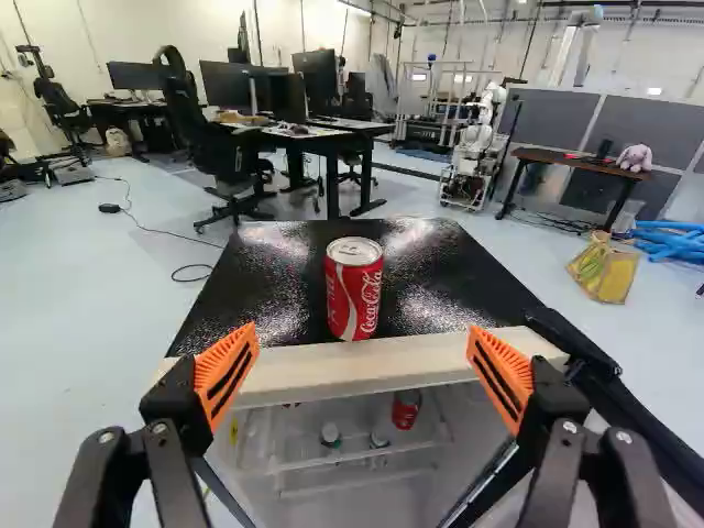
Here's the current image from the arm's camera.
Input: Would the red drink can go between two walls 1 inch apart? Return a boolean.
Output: false
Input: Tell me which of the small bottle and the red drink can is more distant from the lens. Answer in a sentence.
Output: That's the small bottle.
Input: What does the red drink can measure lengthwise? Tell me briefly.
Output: Roughly 4.4 inches at its longest.
